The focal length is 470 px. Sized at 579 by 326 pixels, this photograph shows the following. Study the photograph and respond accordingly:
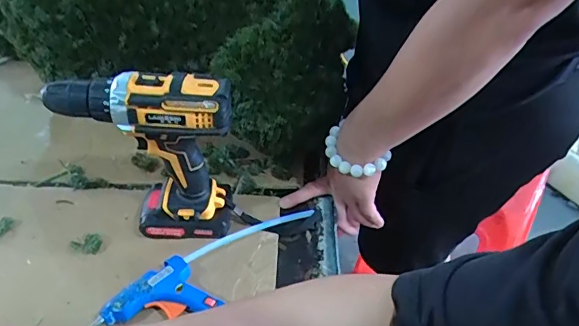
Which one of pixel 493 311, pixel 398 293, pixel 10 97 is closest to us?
pixel 493 311

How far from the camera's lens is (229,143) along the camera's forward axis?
0.73 m

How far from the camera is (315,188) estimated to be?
2.153 ft

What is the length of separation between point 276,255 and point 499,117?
0.31 meters

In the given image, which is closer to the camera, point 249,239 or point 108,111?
point 108,111

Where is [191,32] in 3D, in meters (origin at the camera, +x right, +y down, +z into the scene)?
(-0.148, -0.198, 0.716)

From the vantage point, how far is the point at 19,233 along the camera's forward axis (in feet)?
1.96

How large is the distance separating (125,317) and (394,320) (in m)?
0.29

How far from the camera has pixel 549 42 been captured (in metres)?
0.46

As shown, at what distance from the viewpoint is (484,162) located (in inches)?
21.92

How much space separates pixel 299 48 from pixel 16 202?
0.43 m

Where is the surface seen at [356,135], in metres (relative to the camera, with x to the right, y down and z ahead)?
(0.088, -0.037, 0.622)

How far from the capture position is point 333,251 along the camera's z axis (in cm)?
59.2

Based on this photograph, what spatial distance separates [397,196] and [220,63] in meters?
0.31

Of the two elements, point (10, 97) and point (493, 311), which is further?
point (10, 97)

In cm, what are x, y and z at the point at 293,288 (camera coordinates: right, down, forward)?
(0.3, 9.3, 34.9)

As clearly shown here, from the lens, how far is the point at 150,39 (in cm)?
71.8

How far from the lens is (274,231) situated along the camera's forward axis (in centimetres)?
61.0

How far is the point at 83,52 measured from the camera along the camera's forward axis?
69.5 centimetres

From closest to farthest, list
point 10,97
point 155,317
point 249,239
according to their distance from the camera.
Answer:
point 155,317 < point 249,239 < point 10,97

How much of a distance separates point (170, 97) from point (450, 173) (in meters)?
0.34

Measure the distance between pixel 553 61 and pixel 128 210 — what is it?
0.54 meters

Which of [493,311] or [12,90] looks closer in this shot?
[493,311]
